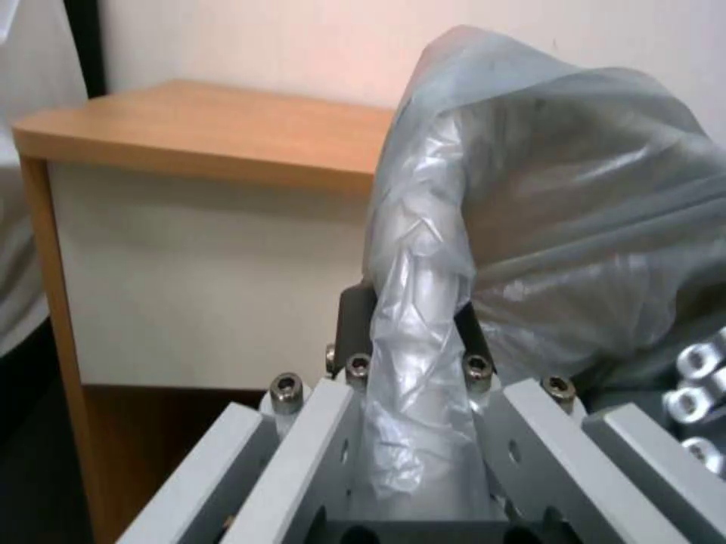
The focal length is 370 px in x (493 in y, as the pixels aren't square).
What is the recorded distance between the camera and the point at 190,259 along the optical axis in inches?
10.73

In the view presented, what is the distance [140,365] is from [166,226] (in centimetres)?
9.7

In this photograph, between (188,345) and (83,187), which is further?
(188,345)

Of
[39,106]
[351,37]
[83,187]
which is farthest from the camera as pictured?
[351,37]

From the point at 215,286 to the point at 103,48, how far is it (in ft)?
1.378

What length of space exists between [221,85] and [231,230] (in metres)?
0.342

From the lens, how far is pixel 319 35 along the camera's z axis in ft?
1.767

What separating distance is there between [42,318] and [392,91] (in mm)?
482

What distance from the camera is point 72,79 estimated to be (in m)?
0.434

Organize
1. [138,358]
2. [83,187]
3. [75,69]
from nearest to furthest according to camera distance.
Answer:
[83,187]
[138,358]
[75,69]

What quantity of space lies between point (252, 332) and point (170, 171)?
4.36 inches

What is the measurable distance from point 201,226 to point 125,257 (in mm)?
60

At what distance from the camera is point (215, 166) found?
9.42 inches

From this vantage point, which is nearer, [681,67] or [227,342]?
[227,342]

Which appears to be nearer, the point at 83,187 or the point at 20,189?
the point at 83,187

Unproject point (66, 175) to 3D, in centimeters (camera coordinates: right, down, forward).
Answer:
(-19.9, -4.8, 24.3)

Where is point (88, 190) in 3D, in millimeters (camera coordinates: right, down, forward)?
(-188, -41, 248)

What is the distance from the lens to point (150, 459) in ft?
1.478

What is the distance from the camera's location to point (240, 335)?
0.977 ft

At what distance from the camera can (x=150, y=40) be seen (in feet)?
1.704

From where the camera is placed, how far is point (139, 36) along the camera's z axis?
0.517 m

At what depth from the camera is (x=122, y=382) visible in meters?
0.301

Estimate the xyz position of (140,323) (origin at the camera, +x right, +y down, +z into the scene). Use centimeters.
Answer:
(-17.5, 3.1, 28.5)
